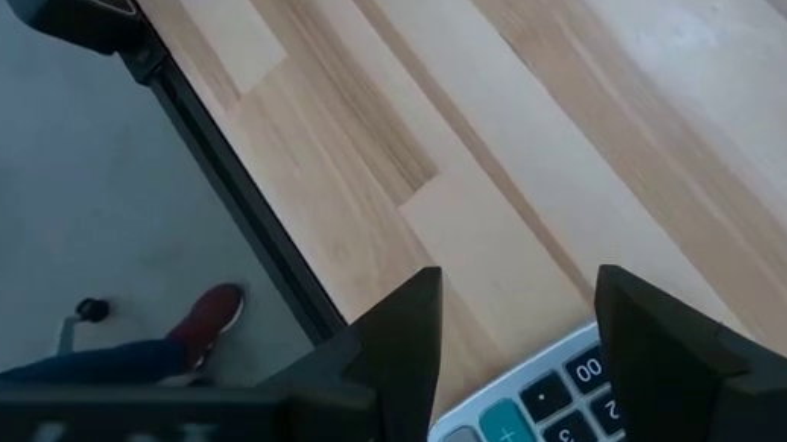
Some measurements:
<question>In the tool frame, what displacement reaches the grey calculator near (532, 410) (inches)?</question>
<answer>right: 0.6 / down: 3.7 / forward: 2.4</answer>
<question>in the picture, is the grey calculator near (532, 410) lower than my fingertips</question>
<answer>Yes</answer>
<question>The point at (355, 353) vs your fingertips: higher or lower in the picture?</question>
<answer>Lower</answer>
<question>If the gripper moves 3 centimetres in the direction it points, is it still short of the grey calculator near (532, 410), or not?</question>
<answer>Yes</answer>
